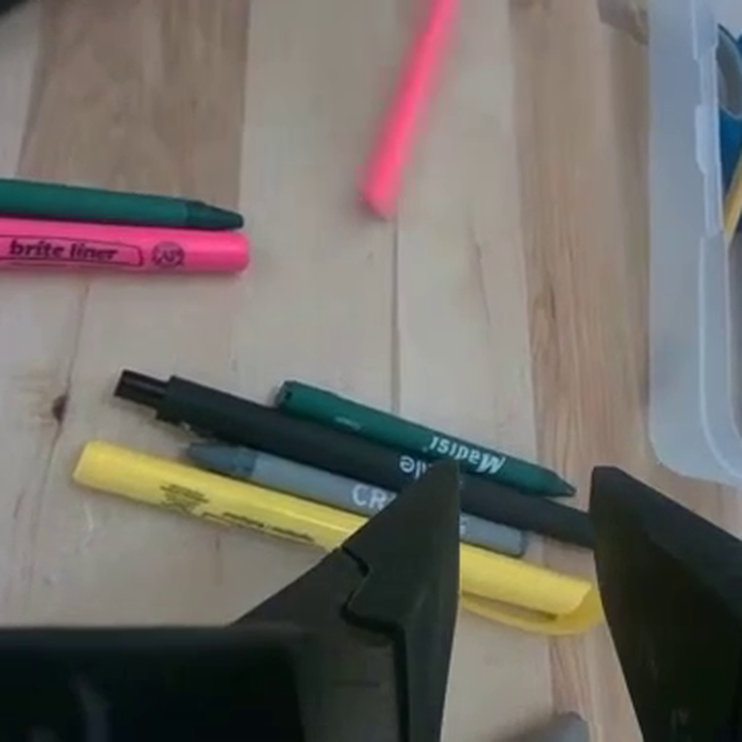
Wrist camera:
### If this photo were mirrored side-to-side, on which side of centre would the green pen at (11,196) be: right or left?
right

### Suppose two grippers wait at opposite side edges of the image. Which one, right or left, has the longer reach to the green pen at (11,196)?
right

